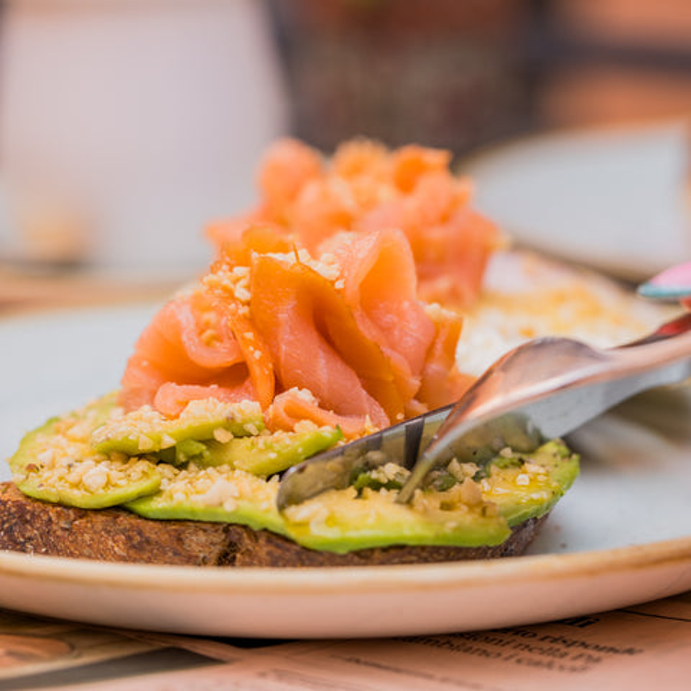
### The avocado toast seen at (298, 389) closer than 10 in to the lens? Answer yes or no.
No.

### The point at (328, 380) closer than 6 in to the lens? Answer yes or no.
No.

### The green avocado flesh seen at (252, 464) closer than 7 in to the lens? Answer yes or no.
No.

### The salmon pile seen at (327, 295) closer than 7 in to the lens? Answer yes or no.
No.

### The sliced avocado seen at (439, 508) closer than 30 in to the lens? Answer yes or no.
Yes.

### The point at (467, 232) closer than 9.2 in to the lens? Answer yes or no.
No.

